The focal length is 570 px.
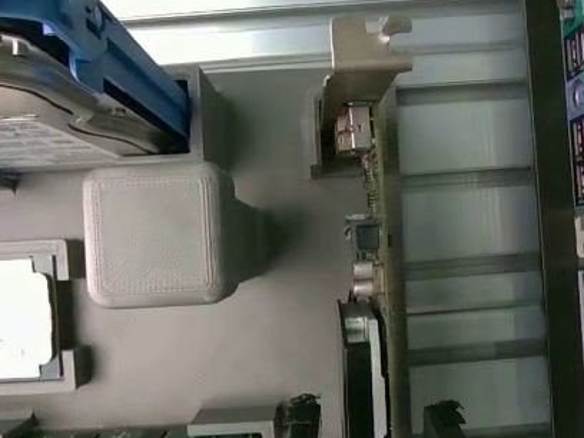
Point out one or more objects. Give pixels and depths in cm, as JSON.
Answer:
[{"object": "gpu", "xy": [367, 332], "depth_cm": 17.5}, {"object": "grey tray", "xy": [244, 332], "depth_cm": 25.1}]

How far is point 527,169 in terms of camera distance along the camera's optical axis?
0.815 ft

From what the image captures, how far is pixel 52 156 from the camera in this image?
217 millimetres

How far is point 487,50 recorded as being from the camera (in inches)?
9.94

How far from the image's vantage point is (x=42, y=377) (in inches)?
9.61

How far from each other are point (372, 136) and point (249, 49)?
0.368ft

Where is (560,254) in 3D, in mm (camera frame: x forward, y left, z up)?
(232, -115, -15)

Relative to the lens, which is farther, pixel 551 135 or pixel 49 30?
pixel 551 135

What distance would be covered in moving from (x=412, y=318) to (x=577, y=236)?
80mm

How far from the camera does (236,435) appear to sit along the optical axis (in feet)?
0.748

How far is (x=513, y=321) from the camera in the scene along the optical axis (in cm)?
24.7

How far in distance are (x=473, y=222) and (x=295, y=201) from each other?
8.1 centimetres

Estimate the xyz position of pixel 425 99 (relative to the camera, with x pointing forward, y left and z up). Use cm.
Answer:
(25.5, -6.1, 5.4)

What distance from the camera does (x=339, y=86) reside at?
148mm

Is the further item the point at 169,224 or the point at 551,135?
the point at 551,135

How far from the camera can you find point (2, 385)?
0.244m

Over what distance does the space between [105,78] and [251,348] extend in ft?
0.472

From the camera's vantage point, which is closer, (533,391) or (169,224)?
(169,224)
